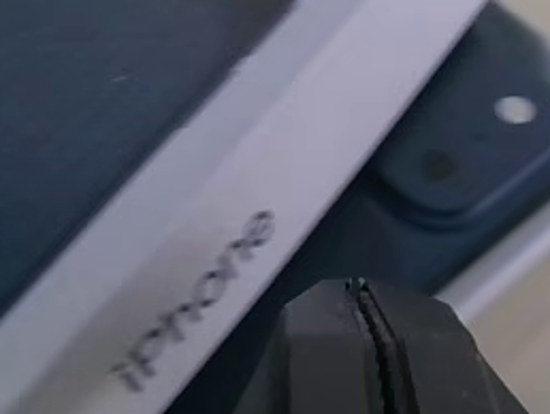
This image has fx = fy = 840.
Can you tell how far the surface at x=52, y=333 is from the camera, in cm? Roughly is fine. Number only.
10

Under 5.1 centimetres from the camera, the surface at x=65, y=295?
No.

Give me the depth of the surface at x=13, y=363. (Unit: cm) Roughly is fine. Number only.
10

how far is it the surface at x=308, y=297 to the surface at x=114, y=340
(Unit: cm) Roughly is fine. Number only.
3

